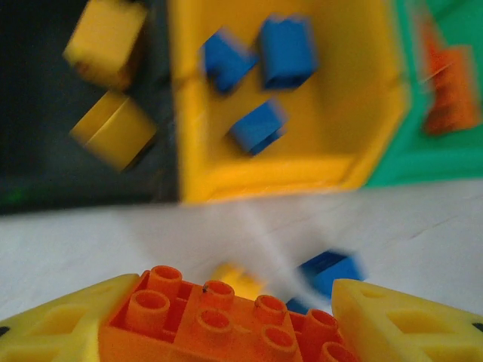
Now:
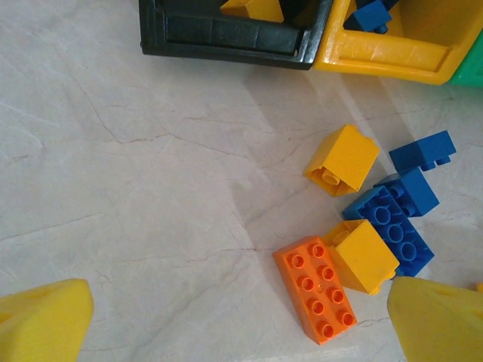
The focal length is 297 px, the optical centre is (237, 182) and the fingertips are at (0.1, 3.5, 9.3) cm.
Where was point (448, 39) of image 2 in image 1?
[357, 145]
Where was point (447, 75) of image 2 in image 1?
[362, 180]
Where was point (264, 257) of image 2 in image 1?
out of view
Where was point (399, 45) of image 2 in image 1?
[286, 167]
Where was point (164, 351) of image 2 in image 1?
out of view
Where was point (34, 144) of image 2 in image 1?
out of view
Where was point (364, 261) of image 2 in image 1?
out of view
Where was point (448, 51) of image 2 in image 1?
[358, 158]
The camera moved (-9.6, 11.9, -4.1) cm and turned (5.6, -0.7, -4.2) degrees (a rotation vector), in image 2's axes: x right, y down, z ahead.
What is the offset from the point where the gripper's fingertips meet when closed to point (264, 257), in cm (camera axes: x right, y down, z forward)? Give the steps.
In image 1: out of view, so can't triangulate
Depth by eye ~ 21.2 cm
Right of the camera = (x - centre x) * depth / focal length = (264 - 237) * 21.2 / 297 = 1.9 cm
Down from the camera = (y - centre y) * depth / focal length = (257 - 182) * 21.2 / 297 = 5.4 cm
Offset = (right, down, depth) - fingertips = (1.9, 5.4, 21.2) - (0.1, 3.5, 9.3) = (1.8, 1.9, 11.9) cm
Would closing now pinch that exact spot? no
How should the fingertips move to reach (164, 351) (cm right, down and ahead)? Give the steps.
In image 1: out of view, so can't triangulate
Depth by eye ~ 18.7 cm
Right of the camera ~ -4.6 cm
Down from the camera ~ 10.8 cm
Offset = (right, down, depth) - fingertips = (-4.6, 10.8, 18.7) - (0.1, 3.5, 9.3) = (-4.7, 7.3, 9.4) cm
Would closing now pinch that exact spot? no
